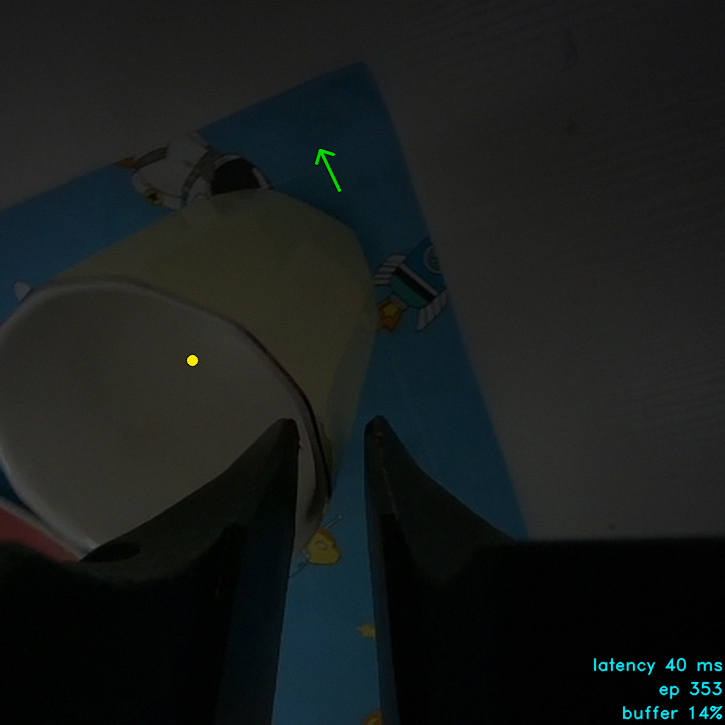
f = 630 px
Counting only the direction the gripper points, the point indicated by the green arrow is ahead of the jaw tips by 11.5 centimetres.
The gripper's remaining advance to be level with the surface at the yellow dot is 3.7 centimetres.
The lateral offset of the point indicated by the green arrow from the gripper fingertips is 0.6 centimetres to the left.
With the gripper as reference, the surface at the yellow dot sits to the left.
